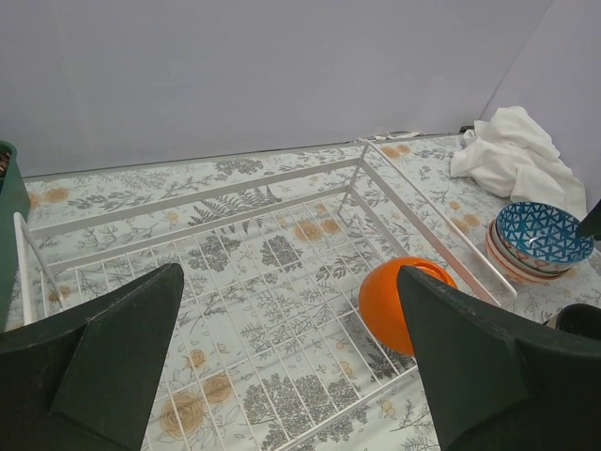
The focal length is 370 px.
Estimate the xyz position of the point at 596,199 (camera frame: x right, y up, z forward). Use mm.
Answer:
(560, 54, 670)

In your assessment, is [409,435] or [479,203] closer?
[409,435]

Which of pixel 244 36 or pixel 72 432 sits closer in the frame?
pixel 72 432

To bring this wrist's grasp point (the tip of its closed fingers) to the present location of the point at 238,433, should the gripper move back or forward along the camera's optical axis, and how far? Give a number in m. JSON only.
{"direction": "forward", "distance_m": 0.202}

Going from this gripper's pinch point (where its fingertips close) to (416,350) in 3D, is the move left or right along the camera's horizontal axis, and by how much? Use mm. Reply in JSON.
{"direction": "right", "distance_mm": 45}

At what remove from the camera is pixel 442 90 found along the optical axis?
0.755 meters

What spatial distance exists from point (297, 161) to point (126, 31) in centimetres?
31.8

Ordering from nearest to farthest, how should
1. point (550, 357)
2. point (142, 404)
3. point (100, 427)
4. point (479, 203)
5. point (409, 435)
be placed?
1. point (550, 357)
2. point (100, 427)
3. point (142, 404)
4. point (409, 435)
5. point (479, 203)

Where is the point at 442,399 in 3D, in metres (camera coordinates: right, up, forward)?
(0.044, -0.050, 0.107)

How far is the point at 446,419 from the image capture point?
104 mm

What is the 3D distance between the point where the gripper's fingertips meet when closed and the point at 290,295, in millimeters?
323

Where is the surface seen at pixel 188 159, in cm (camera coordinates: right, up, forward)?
(-17.8, 11.8, 62.5)

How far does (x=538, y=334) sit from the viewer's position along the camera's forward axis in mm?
78

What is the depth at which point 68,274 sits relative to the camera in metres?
0.429

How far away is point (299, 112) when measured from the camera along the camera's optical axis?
0.653 meters

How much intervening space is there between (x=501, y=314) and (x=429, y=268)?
31.7 cm

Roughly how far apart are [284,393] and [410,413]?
5.49 inches

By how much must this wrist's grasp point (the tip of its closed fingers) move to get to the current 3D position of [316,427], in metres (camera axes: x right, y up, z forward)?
(0.024, -0.175, 0.205)

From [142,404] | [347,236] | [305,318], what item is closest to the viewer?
[142,404]

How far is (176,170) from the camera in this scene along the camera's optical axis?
579 mm

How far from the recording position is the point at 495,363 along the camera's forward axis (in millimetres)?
79

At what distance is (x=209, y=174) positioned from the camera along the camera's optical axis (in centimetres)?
58.8

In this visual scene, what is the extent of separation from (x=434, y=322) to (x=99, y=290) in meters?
0.411

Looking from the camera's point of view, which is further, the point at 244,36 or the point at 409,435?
the point at 244,36

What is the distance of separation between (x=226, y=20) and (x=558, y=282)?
2.057 ft

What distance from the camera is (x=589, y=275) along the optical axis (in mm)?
593

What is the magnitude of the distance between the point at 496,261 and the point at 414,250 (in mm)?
112
